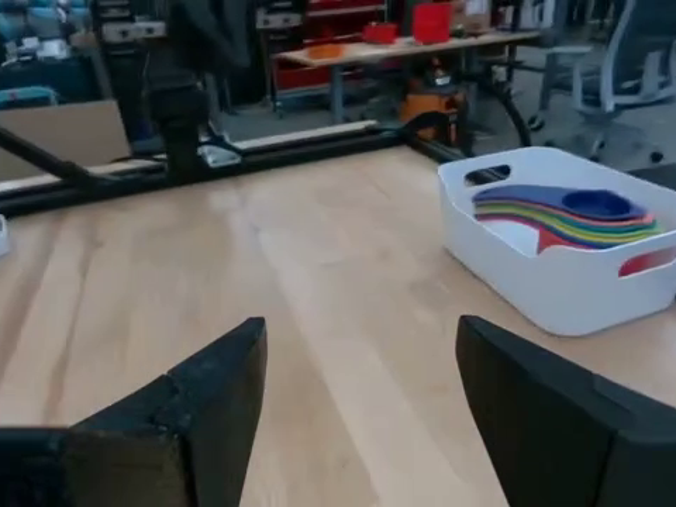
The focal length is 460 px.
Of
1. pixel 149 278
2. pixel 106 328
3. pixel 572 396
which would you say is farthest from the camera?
pixel 149 278

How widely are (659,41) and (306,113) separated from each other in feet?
8.315

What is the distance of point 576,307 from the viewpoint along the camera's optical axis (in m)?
0.336

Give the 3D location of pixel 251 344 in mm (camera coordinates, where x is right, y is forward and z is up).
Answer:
(-17, 87, -17)

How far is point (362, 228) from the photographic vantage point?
52.7cm

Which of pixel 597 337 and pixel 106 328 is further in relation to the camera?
pixel 106 328

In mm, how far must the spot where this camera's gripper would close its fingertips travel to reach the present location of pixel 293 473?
193

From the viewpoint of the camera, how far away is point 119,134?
231.8 centimetres

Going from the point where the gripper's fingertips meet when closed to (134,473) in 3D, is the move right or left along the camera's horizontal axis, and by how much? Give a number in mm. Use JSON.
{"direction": "left", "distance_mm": 26}

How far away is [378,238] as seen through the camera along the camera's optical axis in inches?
19.88

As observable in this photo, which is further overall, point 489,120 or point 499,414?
point 489,120

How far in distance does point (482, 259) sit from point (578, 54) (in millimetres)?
3564

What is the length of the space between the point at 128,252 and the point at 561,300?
0.435 meters

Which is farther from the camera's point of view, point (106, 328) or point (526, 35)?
point (526, 35)

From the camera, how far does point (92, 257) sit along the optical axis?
19.88 inches

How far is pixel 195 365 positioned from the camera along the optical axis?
0.076m

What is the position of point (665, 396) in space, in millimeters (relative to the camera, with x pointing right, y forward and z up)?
(212, 303, -93)

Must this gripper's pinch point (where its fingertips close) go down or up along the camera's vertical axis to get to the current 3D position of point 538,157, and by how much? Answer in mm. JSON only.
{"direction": "up", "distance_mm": 117}

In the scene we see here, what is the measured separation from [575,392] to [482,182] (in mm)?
412

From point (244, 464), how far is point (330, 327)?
29.5cm

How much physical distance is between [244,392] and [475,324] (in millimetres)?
51

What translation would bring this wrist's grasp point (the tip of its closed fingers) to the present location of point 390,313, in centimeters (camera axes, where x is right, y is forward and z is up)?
(3.9, 28.1, -3.1)

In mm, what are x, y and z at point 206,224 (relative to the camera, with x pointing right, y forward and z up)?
(-164, 561, 36)

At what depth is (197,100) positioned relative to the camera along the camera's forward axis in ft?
2.070

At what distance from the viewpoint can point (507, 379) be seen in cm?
8.4

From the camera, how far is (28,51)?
2.330 metres

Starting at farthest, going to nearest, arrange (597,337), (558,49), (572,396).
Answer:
(558,49) > (597,337) > (572,396)
